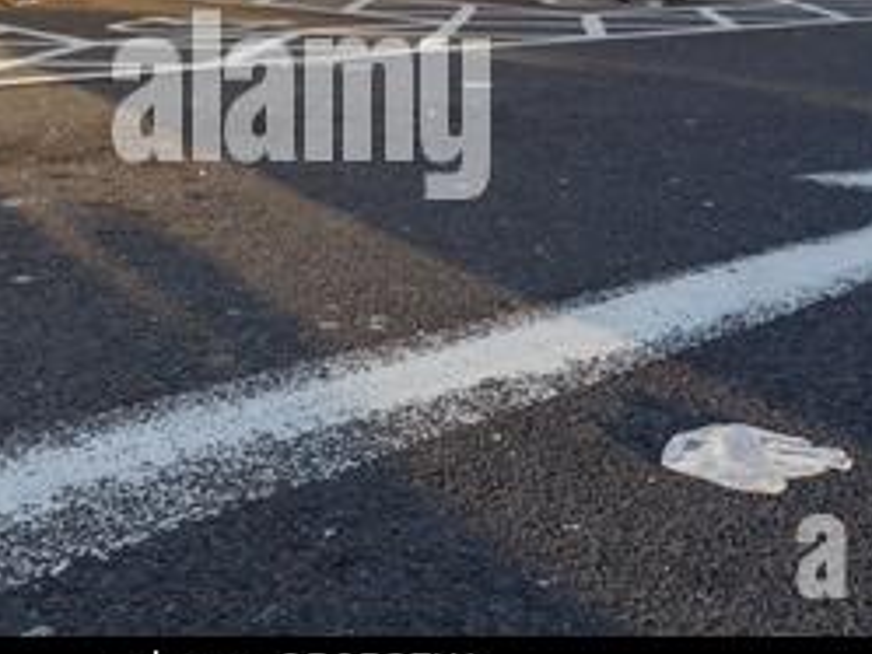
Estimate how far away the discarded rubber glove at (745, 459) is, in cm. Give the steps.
Edge pixels: (679, 431), (847, 471)
Physical size ≈ 29.7 cm
Size in pixels = sqrt((847 - 679)^2 + (471 - 431)^2) = 173 px
Focal length ≈ 1590 px
Distance = focal length * physical size / size in pixels = 1590 * 29.7 / 173 = 273.0 cm
